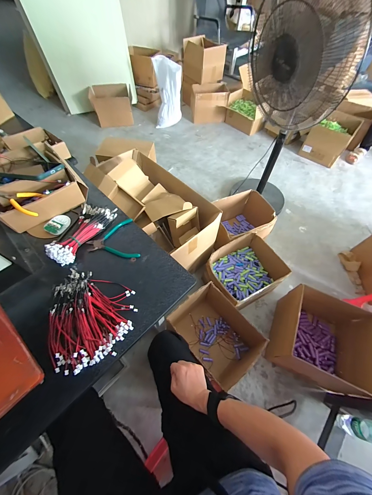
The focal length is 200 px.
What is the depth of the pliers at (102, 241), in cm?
46.6
